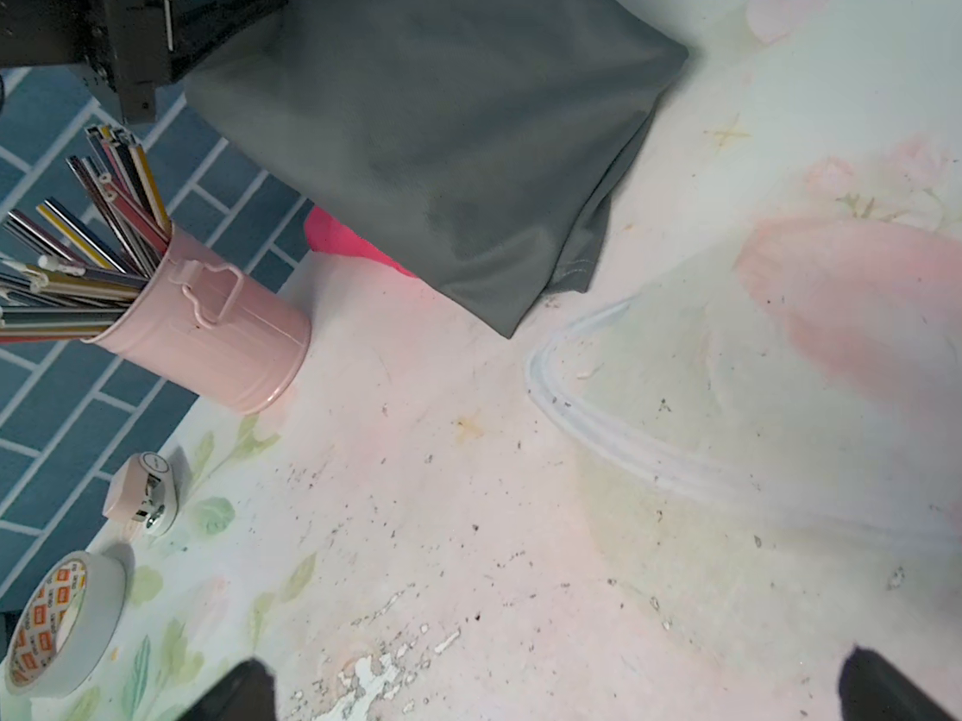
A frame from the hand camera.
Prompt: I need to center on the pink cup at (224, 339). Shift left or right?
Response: left

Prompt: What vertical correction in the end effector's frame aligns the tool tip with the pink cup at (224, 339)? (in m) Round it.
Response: down by 0.09

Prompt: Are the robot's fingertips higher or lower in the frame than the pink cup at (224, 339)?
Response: lower

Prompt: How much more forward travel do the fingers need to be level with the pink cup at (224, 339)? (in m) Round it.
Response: 0.31

